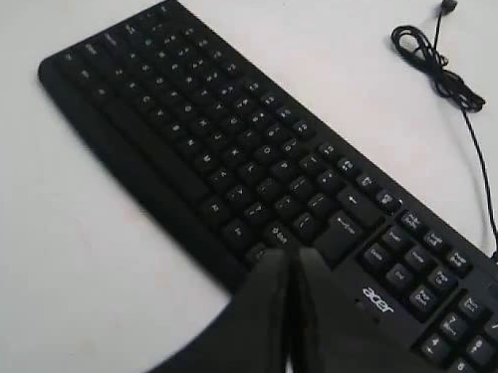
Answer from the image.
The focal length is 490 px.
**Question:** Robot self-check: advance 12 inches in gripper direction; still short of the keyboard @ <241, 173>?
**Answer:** Nope.

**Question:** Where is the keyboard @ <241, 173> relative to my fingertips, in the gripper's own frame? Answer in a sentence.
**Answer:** In the end effector's own frame, reaching the keyboard @ <241, 173> takes a move of 1.1 inches to the left, 2.0 inches down and 9.0 inches forward.

